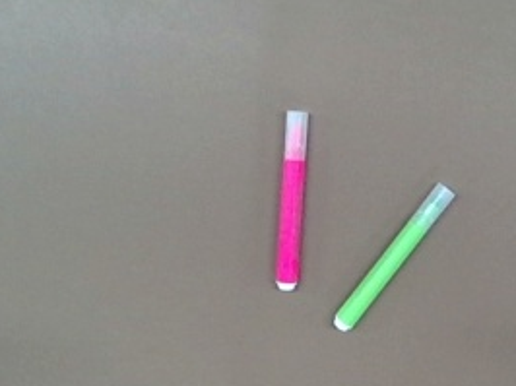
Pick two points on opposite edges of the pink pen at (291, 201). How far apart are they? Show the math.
Physical size ≈ 13.2 cm
Edge pixels: (286, 290), (297, 112)
Size in the image = √((297 - 286)² + (290 - 112)²) = 178 px
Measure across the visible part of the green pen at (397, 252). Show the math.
Physical size ≈ 13.3 cm
Edge pixels: (338, 329), (447, 188)
Size in the image = √((447 - 338)² + (329 - 188)²) = 178 px
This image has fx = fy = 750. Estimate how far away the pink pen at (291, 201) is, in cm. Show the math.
Distance from the camera = focal length · physical size / size in the image = 750 · 13.2 / 178 = 55.6 cm
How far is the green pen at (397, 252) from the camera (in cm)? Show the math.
Distance from the camera = focal length · physical size / size in the image = 750 · 13.3 / 178 = 56.0 cm
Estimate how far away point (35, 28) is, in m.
0.546
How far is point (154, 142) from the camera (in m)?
0.558
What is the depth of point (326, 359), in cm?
58.3
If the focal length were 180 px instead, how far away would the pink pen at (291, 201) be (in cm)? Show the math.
Distance from the camera = focal length · physical size / size in the image = 180 · 13.2 / 178 = 13.3 cm
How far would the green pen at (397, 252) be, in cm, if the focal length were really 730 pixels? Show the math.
Distance from the camera = focal length · physical size / size in the image = 730 · 13.3 / 178 = 54.5 cm
